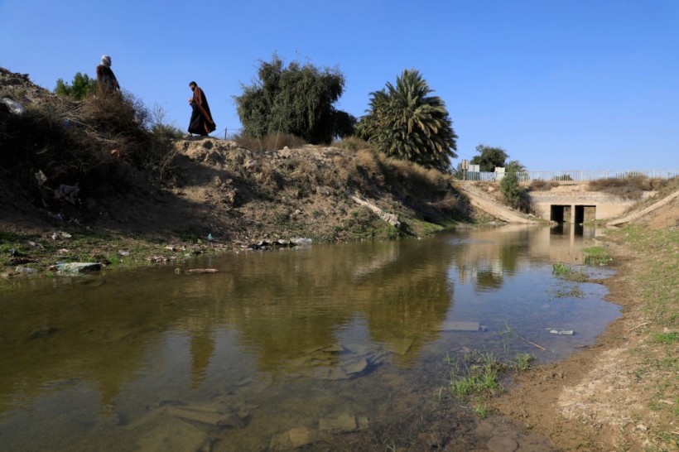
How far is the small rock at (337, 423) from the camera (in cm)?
366.4
